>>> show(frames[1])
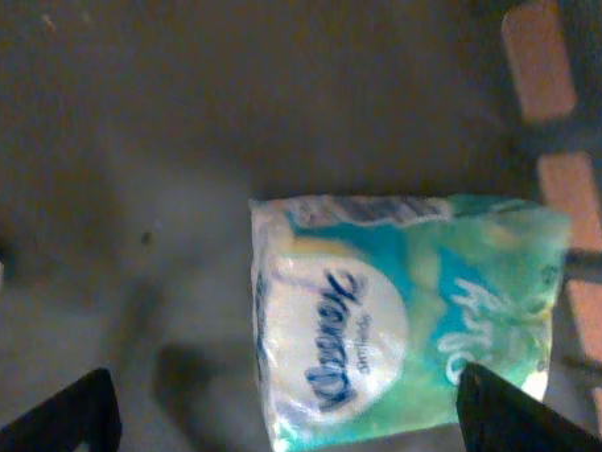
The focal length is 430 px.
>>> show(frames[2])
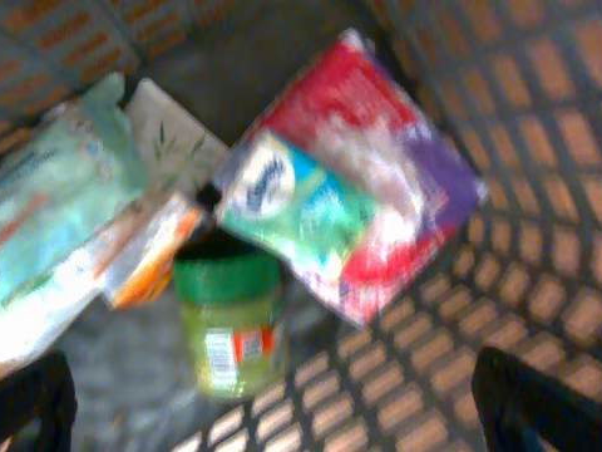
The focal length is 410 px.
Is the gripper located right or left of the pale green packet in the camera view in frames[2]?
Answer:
right
